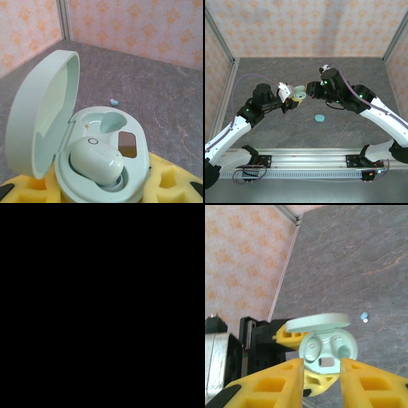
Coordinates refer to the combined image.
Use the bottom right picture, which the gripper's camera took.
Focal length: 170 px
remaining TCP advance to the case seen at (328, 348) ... 57 millimeters
